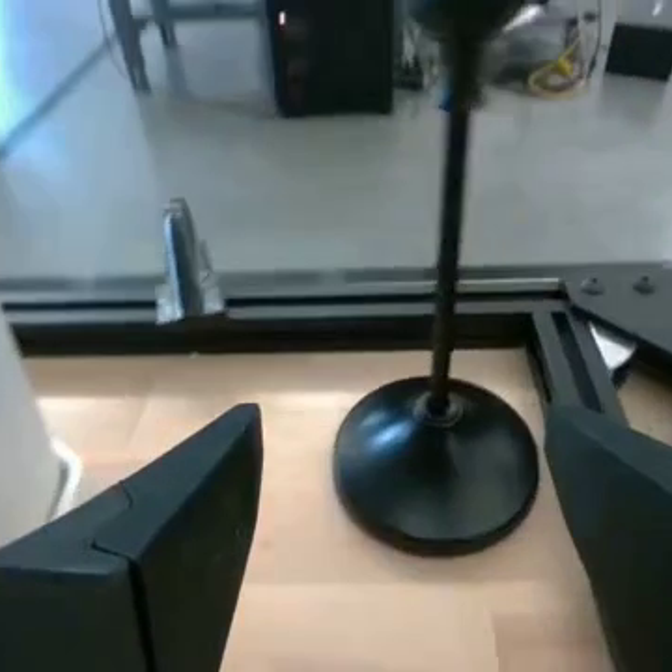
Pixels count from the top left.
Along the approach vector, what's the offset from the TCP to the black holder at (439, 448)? Approximately 6.9 cm.
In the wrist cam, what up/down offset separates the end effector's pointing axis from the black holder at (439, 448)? Down by 4.5 cm.
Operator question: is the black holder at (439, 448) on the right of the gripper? Yes.
